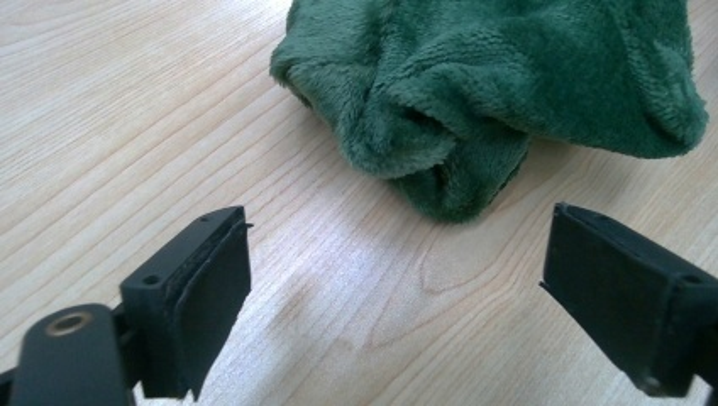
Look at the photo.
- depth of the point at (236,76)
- 17.2 cm
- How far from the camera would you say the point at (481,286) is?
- 13.2 cm
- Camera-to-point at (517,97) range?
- 9.6 cm
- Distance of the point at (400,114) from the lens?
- 10.6 cm
